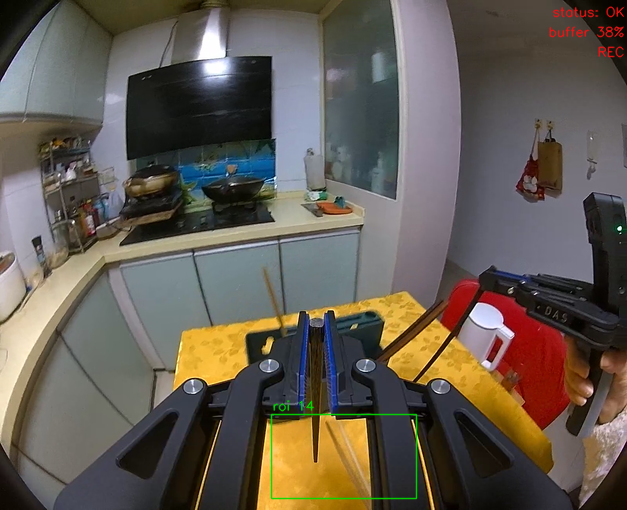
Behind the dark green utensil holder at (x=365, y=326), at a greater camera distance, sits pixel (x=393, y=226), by 53.2cm.
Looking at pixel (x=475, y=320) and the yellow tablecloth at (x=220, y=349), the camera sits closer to the yellow tablecloth at (x=220, y=349).
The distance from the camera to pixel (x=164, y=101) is 89.4cm.
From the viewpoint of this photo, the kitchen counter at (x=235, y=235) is 93.2cm away.
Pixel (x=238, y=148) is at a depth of 127.8cm.
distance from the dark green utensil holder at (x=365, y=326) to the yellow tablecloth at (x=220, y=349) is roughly 35.2cm
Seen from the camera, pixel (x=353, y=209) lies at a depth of 113.8cm.
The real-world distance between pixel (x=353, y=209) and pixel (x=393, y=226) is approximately 30.1cm.
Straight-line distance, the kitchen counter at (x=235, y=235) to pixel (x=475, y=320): 91.6cm.
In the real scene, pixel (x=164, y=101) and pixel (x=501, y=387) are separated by 173.2cm, point to point.
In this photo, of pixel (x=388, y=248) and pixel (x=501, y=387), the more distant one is pixel (x=388, y=248).
